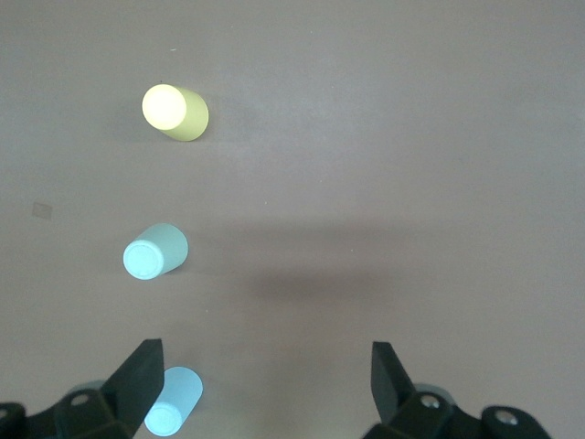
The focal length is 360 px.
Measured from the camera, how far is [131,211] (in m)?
0.553

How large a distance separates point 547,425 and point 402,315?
33.0 cm

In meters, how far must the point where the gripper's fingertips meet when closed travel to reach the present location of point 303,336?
0.441

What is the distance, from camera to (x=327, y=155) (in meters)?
0.537

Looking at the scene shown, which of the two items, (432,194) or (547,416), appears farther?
(547,416)

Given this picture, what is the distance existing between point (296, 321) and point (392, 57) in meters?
0.432

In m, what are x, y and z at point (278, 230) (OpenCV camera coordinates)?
(-0.026, 0.014, 0.556)

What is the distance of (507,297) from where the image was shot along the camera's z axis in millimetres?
571

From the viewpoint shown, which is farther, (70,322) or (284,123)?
(70,322)

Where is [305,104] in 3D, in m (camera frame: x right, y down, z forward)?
(0.016, -0.173, 0.525)

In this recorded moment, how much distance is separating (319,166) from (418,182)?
0.154 m

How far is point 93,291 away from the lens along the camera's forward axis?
57.4cm

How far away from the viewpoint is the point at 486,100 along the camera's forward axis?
522 millimetres

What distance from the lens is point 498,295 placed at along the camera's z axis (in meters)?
0.571

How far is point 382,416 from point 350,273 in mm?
434

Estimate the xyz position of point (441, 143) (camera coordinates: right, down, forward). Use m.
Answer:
(0.221, -0.118, 0.532)

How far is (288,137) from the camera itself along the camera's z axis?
533 mm

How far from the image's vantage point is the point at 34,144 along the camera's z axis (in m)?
0.537

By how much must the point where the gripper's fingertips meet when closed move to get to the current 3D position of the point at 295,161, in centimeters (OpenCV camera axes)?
(1.2, -15.0, 37.5)

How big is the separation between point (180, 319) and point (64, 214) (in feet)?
0.814

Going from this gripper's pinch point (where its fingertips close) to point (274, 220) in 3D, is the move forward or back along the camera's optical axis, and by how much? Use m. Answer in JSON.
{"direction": "forward", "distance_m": 0.389}

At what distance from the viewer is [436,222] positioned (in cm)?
55.2

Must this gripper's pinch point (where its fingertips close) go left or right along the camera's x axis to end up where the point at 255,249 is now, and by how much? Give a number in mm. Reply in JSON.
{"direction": "left", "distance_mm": 51}

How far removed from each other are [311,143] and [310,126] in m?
0.024

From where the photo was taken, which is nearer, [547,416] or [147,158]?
[147,158]
